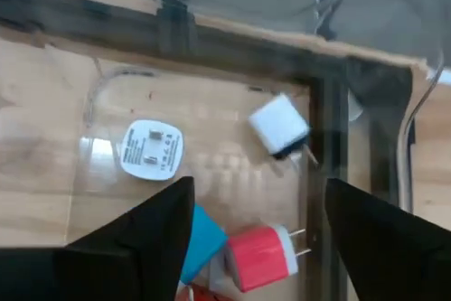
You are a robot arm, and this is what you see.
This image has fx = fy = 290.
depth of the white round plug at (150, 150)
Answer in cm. 14.5 cm.
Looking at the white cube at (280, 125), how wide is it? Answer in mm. Somewhere near 33 mm.
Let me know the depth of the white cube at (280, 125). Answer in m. Depth: 0.201 m.
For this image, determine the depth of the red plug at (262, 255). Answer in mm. It's about 158 mm away.
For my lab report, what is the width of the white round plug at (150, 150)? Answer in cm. 3.0 cm or so.
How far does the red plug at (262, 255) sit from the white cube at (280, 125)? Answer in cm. About 8.6 cm, straight-line.
